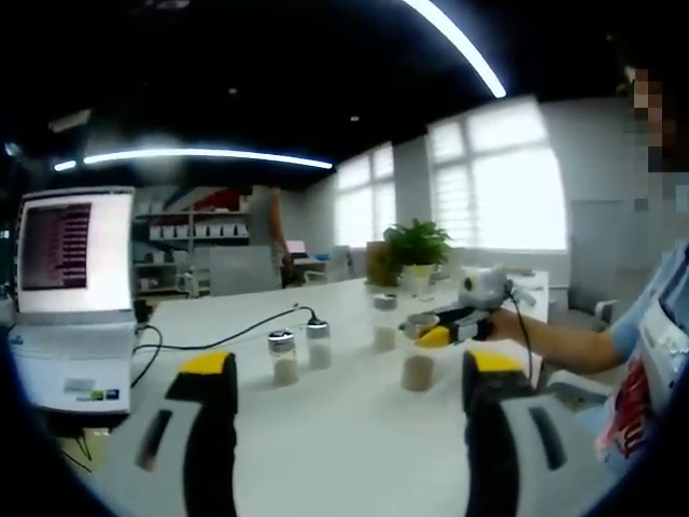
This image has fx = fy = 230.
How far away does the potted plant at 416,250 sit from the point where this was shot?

About 1.10 meters

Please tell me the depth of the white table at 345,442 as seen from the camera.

About 0.21 meters

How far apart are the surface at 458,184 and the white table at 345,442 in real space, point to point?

About 2.85 meters

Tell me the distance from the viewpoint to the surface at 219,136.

About 2.87 meters

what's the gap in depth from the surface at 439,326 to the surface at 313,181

About 4.98 meters

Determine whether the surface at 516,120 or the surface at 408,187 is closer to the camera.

The surface at 516,120

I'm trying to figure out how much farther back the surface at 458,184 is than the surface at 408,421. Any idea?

About 2.22 meters

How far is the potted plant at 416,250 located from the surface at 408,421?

About 0.93 meters

